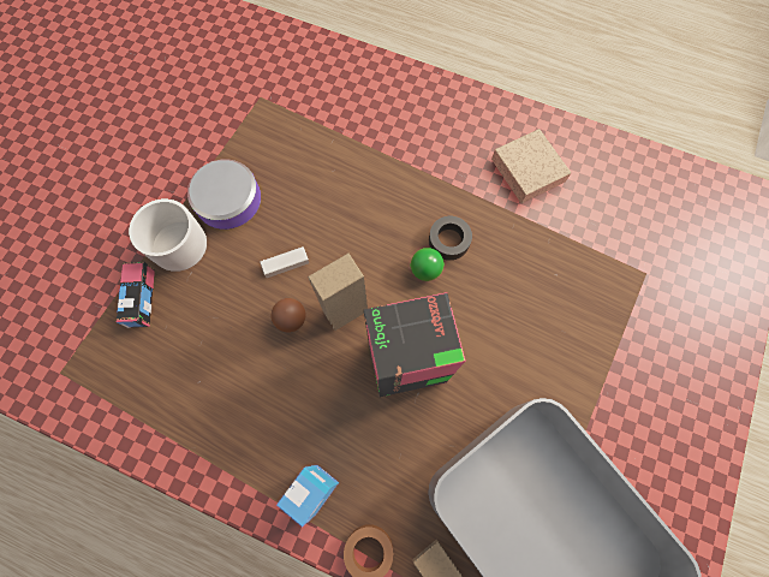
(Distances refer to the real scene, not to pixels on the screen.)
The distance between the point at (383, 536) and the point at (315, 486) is 11 cm.
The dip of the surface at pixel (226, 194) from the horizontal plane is 0 degrees.
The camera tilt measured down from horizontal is 72 degrees.
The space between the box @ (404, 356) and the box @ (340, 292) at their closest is 3 cm.
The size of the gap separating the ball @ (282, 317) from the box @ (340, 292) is 2 cm.
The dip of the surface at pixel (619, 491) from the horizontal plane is 90 degrees.
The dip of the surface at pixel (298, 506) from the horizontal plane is 0 degrees.
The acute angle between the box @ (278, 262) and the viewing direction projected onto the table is 69 degrees.
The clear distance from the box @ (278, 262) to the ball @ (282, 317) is 4 cm.
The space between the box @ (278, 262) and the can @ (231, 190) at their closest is 6 cm.
